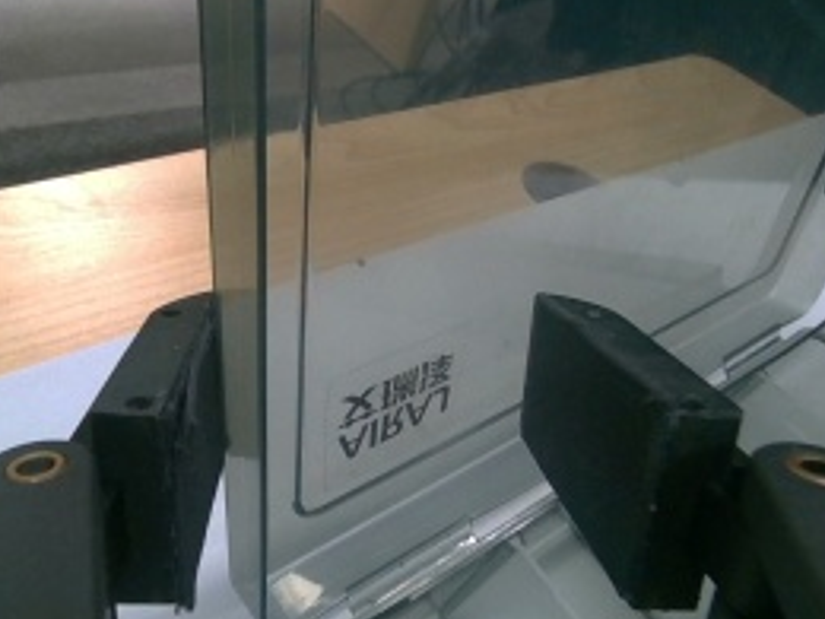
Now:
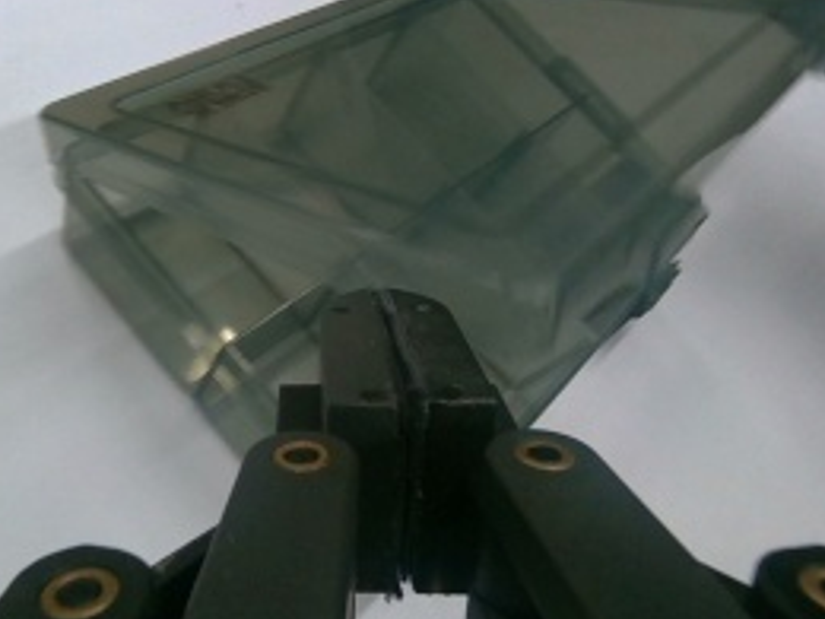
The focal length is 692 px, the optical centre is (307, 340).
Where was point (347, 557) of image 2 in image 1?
on the gripper
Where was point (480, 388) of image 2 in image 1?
on the gripper
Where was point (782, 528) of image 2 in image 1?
out of view
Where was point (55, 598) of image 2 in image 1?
on the gripper
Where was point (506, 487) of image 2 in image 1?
on the gripper
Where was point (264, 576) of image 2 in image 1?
on the gripper
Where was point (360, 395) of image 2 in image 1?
on the gripper
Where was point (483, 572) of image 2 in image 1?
on the gripper
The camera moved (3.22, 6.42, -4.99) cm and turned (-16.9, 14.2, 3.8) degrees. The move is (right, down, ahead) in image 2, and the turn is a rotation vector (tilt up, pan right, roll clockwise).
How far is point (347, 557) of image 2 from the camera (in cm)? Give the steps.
Match in image 1: it moves with the camera, so can't triangulate
Estimated depth ≈ 6.1 cm
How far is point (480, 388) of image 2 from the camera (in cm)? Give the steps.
Match in image 1: it moves with the camera, so can't triangulate
Estimated depth ≈ 8.2 cm
